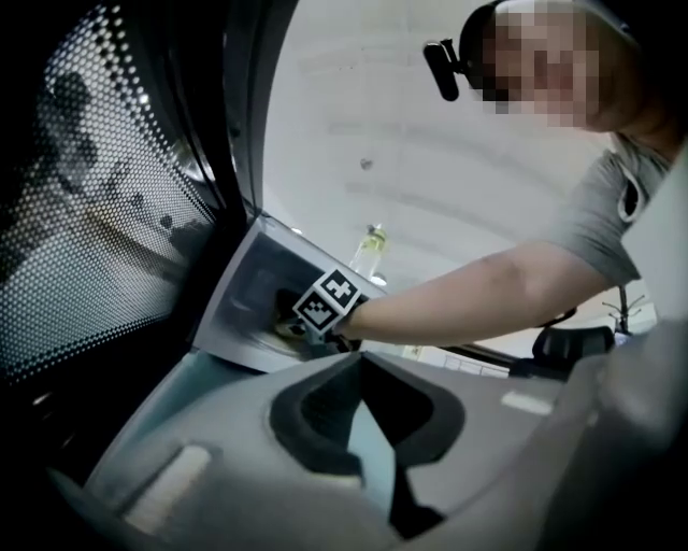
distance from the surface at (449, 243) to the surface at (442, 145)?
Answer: 2.65 m
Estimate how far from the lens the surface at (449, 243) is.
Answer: 4.05 m
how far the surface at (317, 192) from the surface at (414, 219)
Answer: 2.41 m
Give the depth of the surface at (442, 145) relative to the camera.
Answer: 2.05 m
